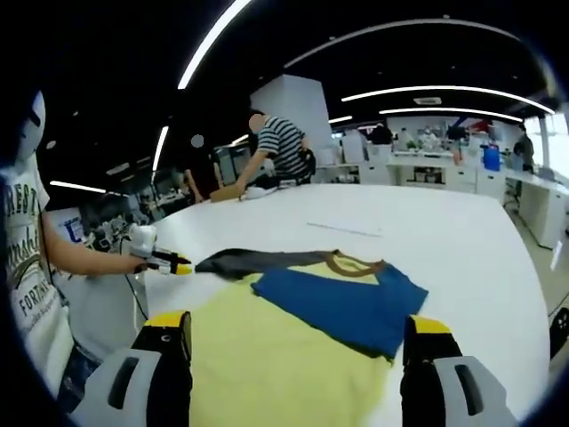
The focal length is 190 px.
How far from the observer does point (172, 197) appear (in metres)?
4.287

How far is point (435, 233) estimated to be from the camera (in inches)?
16.37

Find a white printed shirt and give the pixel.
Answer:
(22, 267)

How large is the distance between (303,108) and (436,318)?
3.412 m

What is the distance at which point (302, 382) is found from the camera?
176mm

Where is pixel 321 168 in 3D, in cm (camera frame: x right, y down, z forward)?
(42.8, -95.9, 281.7)

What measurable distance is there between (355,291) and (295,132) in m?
1.391

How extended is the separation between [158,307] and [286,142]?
53.05 inches

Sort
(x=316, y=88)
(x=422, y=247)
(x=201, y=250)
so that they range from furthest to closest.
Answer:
(x=316, y=88) → (x=201, y=250) → (x=422, y=247)

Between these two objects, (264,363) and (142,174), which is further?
(142,174)

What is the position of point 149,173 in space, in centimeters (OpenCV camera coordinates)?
(-390.3, -154.6, 384.0)

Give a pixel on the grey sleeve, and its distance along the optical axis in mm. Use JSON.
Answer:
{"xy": [258, 260], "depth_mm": 480}

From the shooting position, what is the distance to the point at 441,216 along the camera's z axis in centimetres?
49.2

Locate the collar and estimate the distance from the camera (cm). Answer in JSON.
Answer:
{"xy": [351, 266], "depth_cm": 37.6}

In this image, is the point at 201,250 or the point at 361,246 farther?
the point at 201,250

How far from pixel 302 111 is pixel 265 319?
3300 mm

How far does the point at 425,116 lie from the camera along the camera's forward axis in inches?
158.63

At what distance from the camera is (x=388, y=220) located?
55.8 centimetres

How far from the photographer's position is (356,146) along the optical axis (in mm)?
2277

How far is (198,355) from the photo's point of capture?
0.739 ft

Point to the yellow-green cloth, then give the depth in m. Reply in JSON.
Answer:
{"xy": [268, 365], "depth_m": 0.207}
